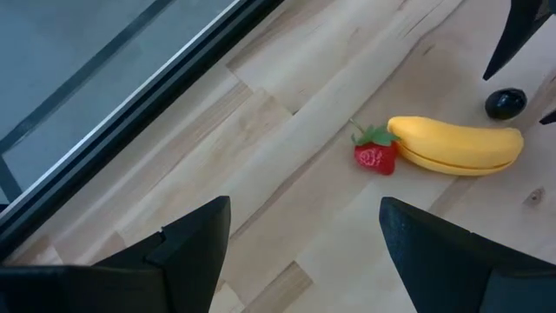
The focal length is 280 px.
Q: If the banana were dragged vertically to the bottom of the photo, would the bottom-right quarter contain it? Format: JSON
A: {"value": "yes"}
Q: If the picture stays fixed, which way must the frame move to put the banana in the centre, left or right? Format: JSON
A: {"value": "right"}
